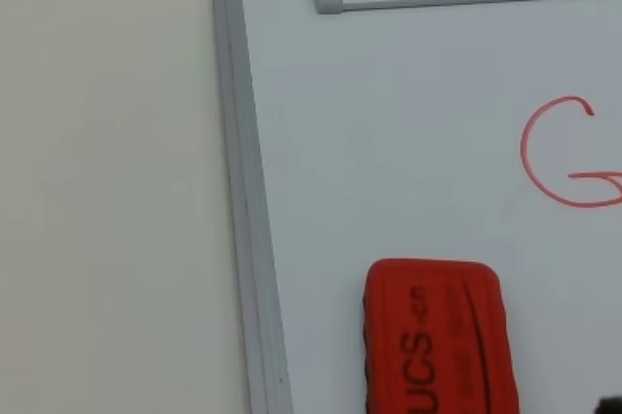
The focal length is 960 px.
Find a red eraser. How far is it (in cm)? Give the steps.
Position in the image: (443, 386)
Edge pixels: (367, 393), (516, 387)
Apparent size = sqrt((516 - 367)**2 + (393 - 387)**2) = 149 px
True size ~ 5.7 cm
Distance = focal length * true size / apparent size = 960 * 5.7 / 149 = 36.7 cm
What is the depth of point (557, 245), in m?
0.453
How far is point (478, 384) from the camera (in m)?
0.375
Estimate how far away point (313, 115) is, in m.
0.510
